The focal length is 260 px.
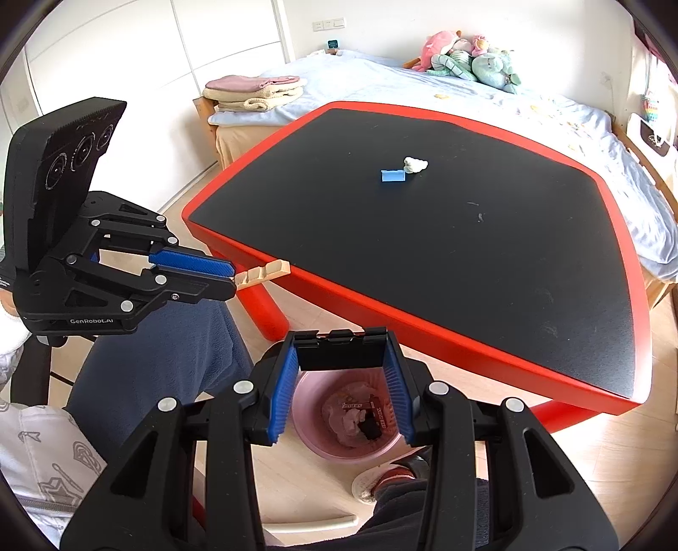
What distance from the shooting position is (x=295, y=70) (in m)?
0.923

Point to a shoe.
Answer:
(382, 483)

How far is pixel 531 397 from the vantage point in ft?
1.658

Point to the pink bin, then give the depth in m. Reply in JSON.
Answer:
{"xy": [316, 445], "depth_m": 0.385}

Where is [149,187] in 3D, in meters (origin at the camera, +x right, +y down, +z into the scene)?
(-1.064, -0.493, 1.120)

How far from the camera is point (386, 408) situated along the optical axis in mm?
544

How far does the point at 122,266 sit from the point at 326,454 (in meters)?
1.358

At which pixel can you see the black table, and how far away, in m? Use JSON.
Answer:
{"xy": [466, 254], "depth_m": 0.245}

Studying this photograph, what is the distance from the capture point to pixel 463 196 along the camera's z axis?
0.983 feet

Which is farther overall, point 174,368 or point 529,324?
point 174,368

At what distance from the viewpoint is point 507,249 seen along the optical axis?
241mm

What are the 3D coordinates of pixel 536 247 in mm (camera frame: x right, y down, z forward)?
(228, -32, 238)

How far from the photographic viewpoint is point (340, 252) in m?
0.266

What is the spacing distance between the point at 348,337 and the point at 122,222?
176 mm

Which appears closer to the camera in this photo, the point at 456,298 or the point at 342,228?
the point at 456,298

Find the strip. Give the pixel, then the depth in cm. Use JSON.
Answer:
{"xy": [264, 274], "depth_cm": 16.2}

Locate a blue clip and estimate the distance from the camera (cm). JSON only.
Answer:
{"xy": [393, 175], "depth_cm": 32.5}

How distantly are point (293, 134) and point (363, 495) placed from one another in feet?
2.499

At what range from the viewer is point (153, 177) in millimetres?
1120

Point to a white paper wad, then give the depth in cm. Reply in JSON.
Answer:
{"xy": [414, 164], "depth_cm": 32.3}

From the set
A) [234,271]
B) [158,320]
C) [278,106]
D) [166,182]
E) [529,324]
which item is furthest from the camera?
[166,182]

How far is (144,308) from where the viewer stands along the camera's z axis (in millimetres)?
106

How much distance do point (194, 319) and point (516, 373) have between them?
32.7cm
